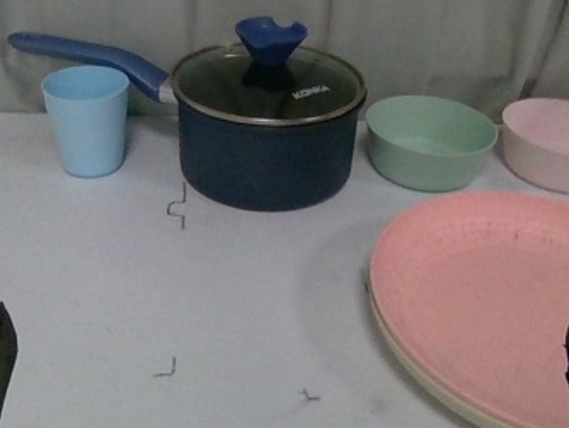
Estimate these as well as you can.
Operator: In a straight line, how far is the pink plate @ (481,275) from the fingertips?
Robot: About 44.6 centimeters
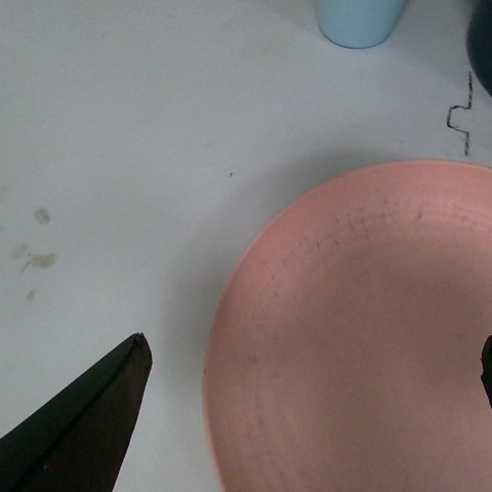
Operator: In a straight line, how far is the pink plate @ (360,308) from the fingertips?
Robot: About 11.9 centimeters
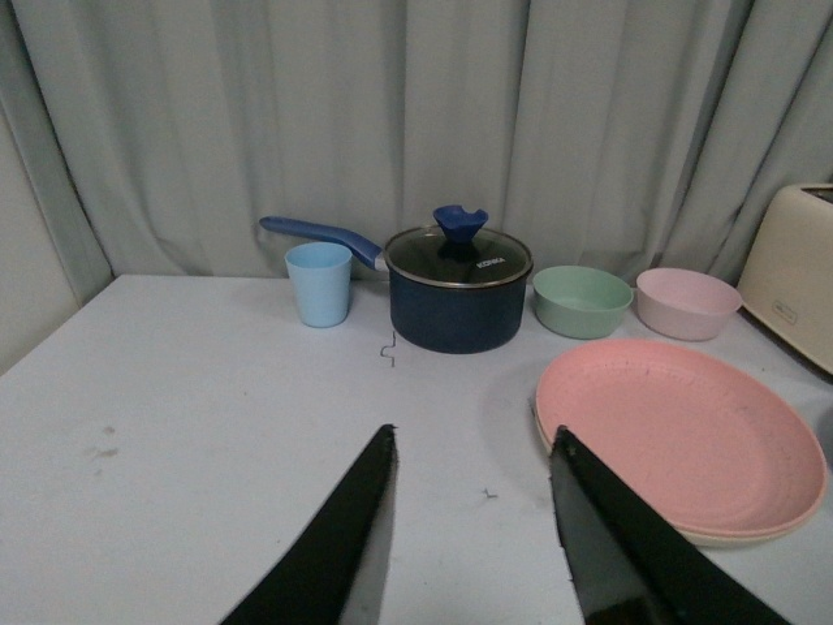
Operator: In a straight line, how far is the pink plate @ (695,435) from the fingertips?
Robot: About 44.4 centimeters
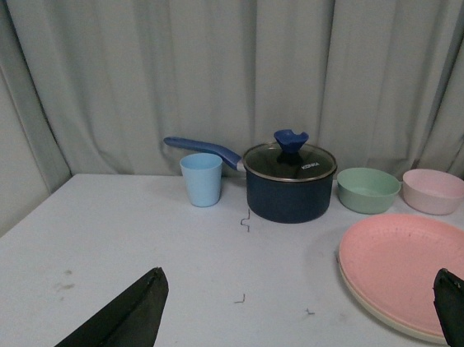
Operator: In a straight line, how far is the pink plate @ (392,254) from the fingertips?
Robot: About 44.5 centimeters
